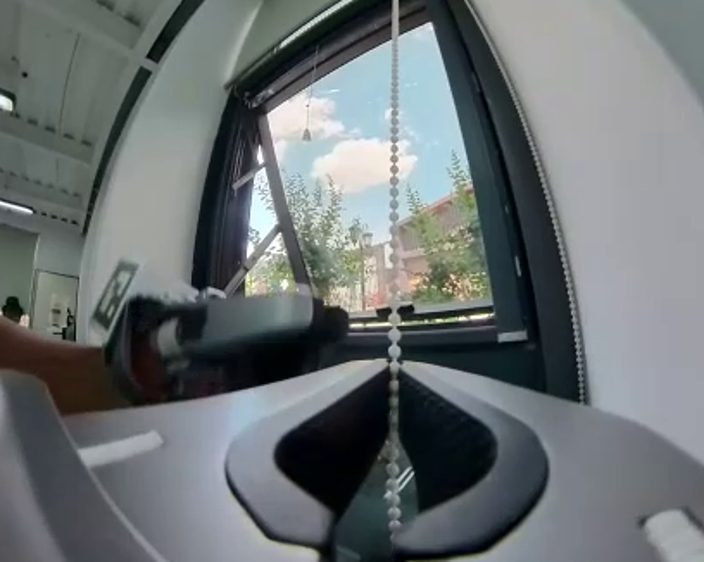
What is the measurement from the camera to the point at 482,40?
235mm

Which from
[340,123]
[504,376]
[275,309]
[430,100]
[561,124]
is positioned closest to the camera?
[275,309]

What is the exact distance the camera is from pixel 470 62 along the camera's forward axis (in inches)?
11.27

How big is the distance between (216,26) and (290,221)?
75.7 cm

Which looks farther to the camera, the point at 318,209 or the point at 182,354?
the point at 318,209

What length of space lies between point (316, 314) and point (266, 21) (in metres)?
1.059

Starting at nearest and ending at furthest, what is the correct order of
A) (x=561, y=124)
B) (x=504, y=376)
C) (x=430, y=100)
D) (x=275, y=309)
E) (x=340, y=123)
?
(x=275, y=309)
(x=561, y=124)
(x=504, y=376)
(x=430, y=100)
(x=340, y=123)

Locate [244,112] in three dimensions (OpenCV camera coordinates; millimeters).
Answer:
(-360, -511, 705)

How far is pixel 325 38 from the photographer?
0.503 meters

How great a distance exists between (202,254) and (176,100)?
43.3 cm

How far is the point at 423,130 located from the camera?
0.506m

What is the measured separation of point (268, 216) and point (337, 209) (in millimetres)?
262

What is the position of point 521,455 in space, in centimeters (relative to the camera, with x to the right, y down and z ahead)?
(3.7, 4.3, 4.8)

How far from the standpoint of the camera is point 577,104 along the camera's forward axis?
6.73 inches

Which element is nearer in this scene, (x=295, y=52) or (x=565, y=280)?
(x=565, y=280)

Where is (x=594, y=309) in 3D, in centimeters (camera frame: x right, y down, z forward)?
(21.5, 3.5, 17.6)

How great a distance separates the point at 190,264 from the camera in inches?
24.30

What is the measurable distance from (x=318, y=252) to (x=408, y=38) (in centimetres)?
62.8

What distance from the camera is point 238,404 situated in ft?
0.245

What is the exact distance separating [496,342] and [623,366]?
13.5cm

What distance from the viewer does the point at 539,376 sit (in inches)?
9.30

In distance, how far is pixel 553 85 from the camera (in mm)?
186

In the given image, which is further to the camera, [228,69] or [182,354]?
[228,69]
